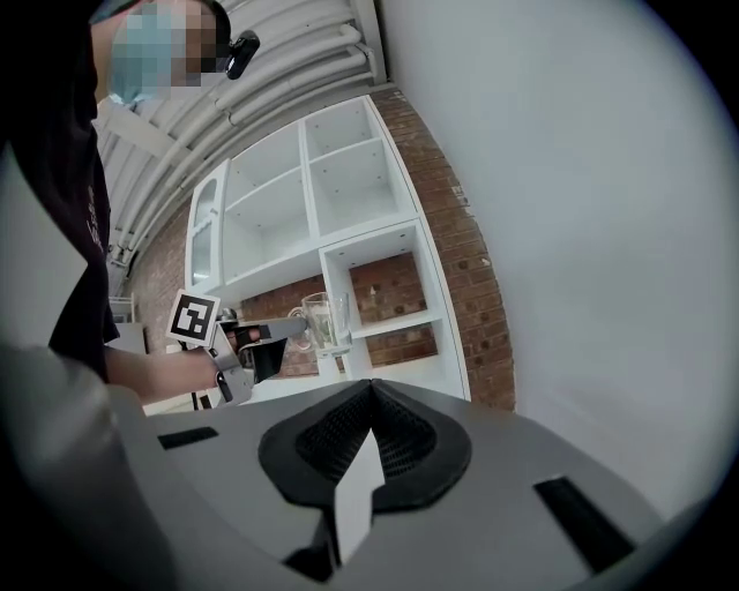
What's the extra depth of the shelves @ x=370, y=248 beyond the cup @ x=326, y=322?
Answer:
26.0 cm
From the camera, how far is pixel x=270, y=268?
Answer:
51.3 cm
I need the actual distance from the cup @ x=326, y=322 to the shelves @ x=370, y=248, not the on-screen one.
Answer:
32.6 cm
How long would a straight line from pixel x=254, y=203 to pixel x=494, y=237 be?
Answer:
97.9 cm
Checking: how far is pixel x=471, y=209 from my camera right now?
Answer:
69.7 cm
Which is farther from the spot the photo was taken from, pixel x=254, y=203 or pixel x=456, y=412?
Answer:
Pixel x=254, y=203
Give me the depth of pixel x=494, y=237.
Answer:
58.5 cm
How far do you reckon pixel x=471, y=209 is from pixel x=270, y=191?
Answer:
86.4 cm
